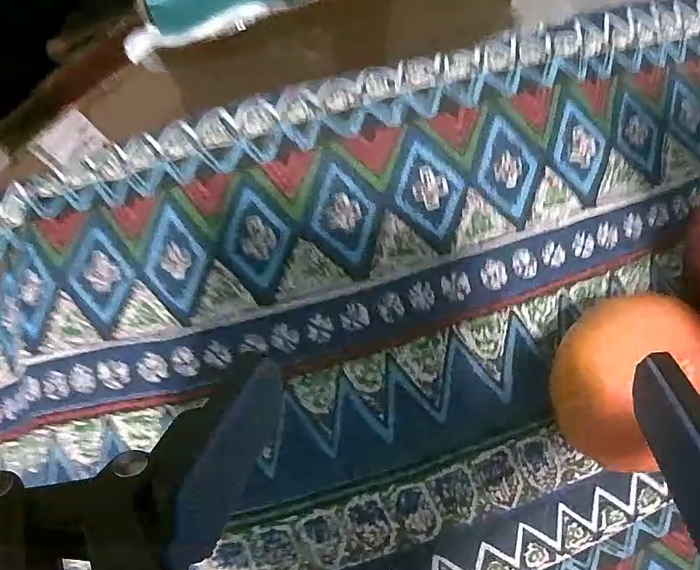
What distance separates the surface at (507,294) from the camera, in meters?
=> about 0.203 m
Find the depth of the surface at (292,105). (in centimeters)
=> about 20.8 cm
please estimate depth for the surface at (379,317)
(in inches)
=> about 8.0 in
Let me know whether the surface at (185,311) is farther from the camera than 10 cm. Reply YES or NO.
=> YES
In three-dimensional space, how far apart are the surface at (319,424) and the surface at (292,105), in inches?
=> about 5.1 in
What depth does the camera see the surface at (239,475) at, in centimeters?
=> about 9.8 cm
